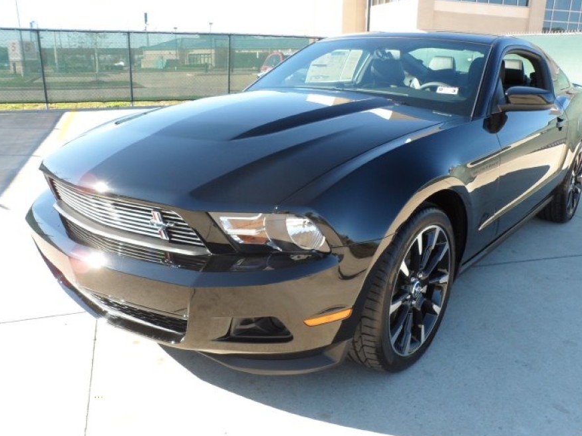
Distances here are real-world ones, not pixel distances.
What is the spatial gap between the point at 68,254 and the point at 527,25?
42.3 meters

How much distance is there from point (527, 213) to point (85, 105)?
1225cm

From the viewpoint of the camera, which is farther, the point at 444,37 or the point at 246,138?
the point at 444,37

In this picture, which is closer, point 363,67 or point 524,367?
point 524,367

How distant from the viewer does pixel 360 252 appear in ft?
6.72

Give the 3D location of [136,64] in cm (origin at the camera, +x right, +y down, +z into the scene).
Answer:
(-396, -395, 1381)

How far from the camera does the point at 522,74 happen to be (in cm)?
460

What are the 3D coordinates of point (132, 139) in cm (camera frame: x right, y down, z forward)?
(-74, -37, 251)

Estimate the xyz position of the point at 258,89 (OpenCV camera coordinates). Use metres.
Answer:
(-0.23, -0.91, 3.77)

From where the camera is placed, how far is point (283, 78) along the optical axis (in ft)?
12.6

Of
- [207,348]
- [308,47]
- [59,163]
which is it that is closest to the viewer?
[207,348]

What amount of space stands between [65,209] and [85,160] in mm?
286

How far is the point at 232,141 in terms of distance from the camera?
2363 mm

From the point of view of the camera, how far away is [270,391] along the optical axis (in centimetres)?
238

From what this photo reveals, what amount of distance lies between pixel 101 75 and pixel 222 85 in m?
3.17

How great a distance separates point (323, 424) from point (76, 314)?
1.57 m

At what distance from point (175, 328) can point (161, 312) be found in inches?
3.4

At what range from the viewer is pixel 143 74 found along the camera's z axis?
14.0 m

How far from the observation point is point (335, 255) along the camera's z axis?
1.99 m

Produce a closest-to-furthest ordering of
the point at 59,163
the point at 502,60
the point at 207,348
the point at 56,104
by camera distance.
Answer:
the point at 207,348, the point at 59,163, the point at 502,60, the point at 56,104

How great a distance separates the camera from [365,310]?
7.19 ft

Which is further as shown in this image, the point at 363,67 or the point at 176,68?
the point at 176,68

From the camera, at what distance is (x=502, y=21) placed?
37.7m
